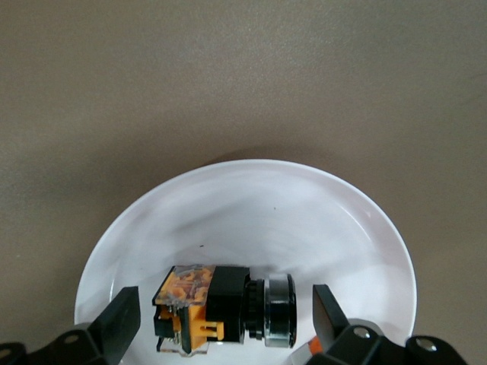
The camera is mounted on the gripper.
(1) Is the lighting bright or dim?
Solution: The lighting is fairly dim, with soft shadows around the plate.
(2) Measure how far the small black-and-orange switch at column 221, row 307 is from the gripper's fingertips. Measure in mm. No need to be exact. Just the number.
Solution: 29
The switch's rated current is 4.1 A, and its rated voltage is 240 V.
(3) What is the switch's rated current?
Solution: The switch's rated current is 4.1 A.
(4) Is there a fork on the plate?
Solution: No, there is no fork on the plate.
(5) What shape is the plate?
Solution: Round
